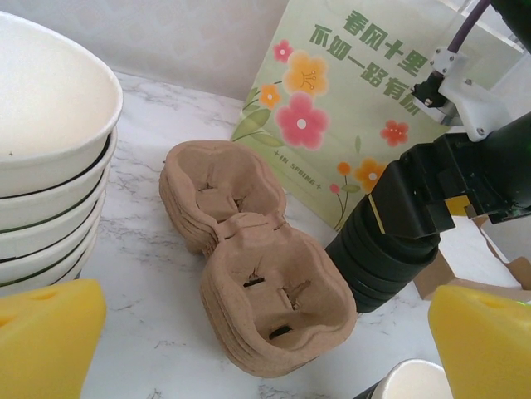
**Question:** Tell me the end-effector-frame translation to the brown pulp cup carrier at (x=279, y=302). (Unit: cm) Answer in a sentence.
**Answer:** My fingers reach the brown pulp cup carrier once I move 0.9 cm to the right, 14.2 cm down and 13.0 cm forward.

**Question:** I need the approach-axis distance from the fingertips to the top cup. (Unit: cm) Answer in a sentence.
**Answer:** For the fingertips to be even with the top cup, the arm must advance 7.7 cm.

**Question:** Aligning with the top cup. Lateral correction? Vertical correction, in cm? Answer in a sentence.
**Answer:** Along its own axes, the gripper should go toward the top cup by 9.3 cm to the left and 4.1 cm up.

